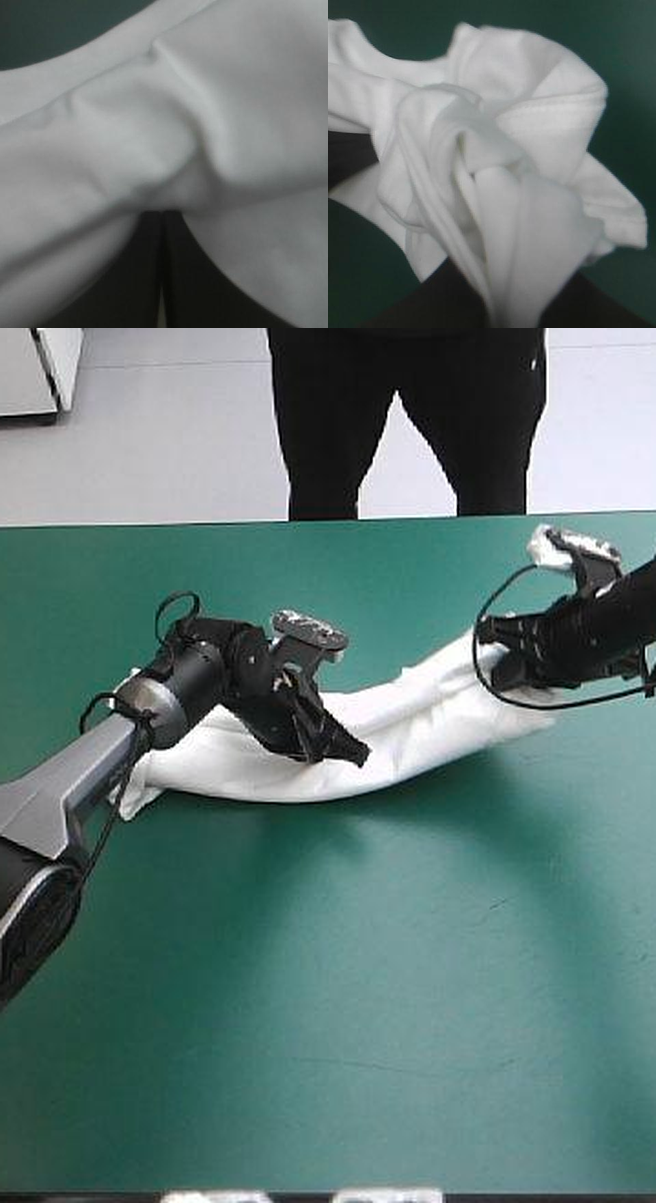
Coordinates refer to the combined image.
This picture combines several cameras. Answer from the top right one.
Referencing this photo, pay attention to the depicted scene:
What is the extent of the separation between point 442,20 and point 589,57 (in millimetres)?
117

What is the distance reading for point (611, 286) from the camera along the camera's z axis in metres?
0.204

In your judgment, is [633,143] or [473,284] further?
[633,143]

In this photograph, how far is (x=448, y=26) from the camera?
0.813 ft

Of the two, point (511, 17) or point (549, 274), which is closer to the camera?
point (549, 274)

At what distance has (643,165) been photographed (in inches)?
7.44

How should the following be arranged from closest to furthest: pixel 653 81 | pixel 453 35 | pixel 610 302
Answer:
pixel 610 302, pixel 653 81, pixel 453 35

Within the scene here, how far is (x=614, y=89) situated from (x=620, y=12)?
0.042 m

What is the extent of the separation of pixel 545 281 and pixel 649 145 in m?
0.138

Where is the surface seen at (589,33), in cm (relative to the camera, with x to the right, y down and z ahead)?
(5.7, -7.7, 19.4)

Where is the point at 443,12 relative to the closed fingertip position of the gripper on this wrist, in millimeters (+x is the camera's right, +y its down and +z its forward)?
(-41, -139, 124)

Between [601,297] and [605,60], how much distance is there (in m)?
0.154

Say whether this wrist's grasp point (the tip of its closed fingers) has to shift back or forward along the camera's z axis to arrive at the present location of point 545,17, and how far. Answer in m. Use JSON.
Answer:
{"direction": "forward", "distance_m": 0.083}

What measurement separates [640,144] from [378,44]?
8.95 inches

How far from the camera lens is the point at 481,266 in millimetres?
84

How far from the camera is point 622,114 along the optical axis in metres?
0.192

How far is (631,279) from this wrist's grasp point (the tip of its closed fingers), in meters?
0.113

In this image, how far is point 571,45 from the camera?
20.1cm

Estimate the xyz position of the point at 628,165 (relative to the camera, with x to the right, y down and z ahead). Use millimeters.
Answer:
(79, 1, 193)

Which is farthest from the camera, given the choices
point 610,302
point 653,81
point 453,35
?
point 453,35

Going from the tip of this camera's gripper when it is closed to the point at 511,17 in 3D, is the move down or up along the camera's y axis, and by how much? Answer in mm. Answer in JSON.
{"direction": "up", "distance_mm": 123}

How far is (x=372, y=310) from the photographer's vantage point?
318 mm

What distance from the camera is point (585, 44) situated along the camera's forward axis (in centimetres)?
19.6

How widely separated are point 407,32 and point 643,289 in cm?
24.8

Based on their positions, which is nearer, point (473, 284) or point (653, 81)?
point (473, 284)

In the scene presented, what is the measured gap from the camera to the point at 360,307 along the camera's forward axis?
327 millimetres

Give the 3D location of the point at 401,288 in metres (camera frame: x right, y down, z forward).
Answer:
(-0.076, 0.105, 0.296)
